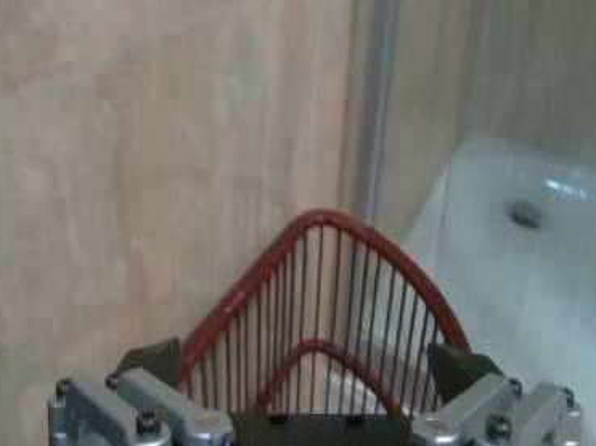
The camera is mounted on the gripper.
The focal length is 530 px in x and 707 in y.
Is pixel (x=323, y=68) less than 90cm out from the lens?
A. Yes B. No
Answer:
A.
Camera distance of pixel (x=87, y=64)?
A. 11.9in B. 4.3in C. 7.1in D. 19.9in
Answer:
A.
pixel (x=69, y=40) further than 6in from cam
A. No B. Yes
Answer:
B.
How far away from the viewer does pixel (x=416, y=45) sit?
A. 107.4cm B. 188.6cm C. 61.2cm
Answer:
C.
